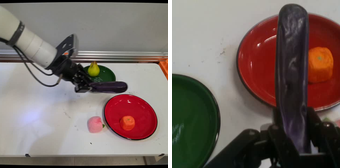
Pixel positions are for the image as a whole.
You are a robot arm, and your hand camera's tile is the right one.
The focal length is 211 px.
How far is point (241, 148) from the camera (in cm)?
11.5
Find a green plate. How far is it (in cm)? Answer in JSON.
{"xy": [180, 115], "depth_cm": 40.3}
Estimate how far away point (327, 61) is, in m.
0.388
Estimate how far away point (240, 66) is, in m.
0.413
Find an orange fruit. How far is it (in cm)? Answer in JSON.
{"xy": [320, 64], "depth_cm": 38.5}
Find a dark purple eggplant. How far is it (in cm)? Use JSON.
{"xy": [292, 73], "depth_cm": 18.2}
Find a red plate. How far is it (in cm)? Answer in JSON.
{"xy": [258, 59], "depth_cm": 45.3}
